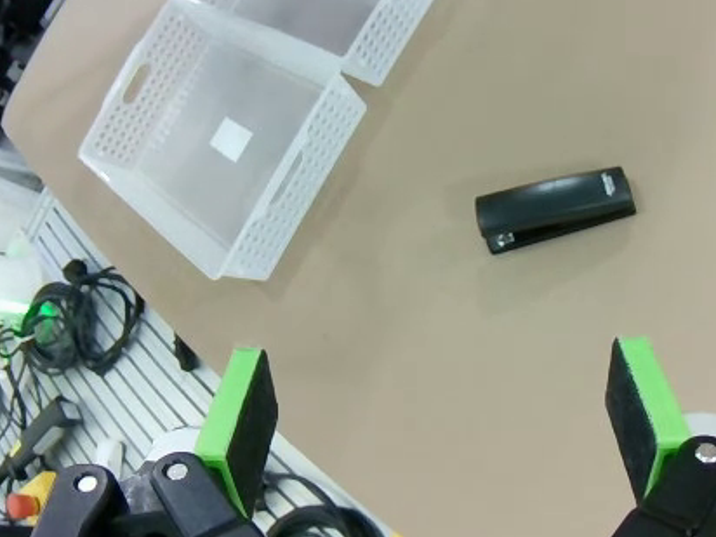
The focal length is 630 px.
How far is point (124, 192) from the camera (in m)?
0.61
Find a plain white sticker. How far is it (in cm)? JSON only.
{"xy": [232, 136], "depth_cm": 65.1}
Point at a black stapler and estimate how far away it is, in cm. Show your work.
Location: (518, 218)
Edge pixels: (480, 227), (628, 186)
Apparent span = √((628 − 480)² + (227 − 186)²) = 154 px
Real span ≈ 11.2 cm
Distance from the camera = focal length × real span ÷ apparent span = 630 × 11.2 ÷ 154 = 45.8 cm
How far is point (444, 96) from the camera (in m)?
0.56
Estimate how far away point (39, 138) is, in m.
0.83
